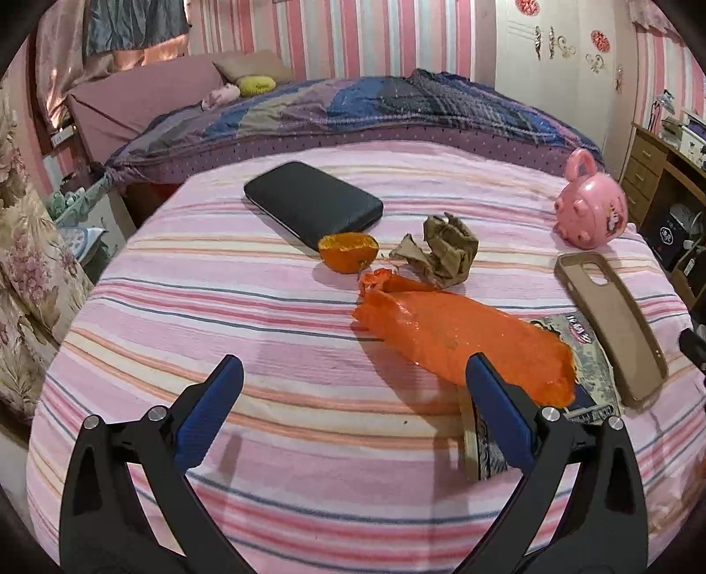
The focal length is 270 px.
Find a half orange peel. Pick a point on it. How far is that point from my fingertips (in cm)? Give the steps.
Where the fingertips would meet: pixel (352, 352), depth ≈ 13.1 cm
Half orange peel: pixel (348, 252), depth ≈ 19.1 cm
Ahead = object depth − fingertip depth = 19.1 − 13.1 = 6.0 cm
Right of the fingertips ≈ -0.3 cm
Down from the fingertips ≈ -5.5 cm
Straight-line distance = √(ahead² + right² + down²) = √(6.0² + (-0.3)² + (-5.5)²) = 8.1 cm
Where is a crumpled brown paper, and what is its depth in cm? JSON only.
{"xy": [441, 251], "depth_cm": 17.0}
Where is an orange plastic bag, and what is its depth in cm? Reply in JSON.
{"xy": [463, 337], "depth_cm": 13.5}
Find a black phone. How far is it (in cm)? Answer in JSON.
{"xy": [313, 203], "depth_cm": 24.9}
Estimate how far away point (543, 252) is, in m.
0.210
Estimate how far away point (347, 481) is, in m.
0.105
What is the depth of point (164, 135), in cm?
85.0
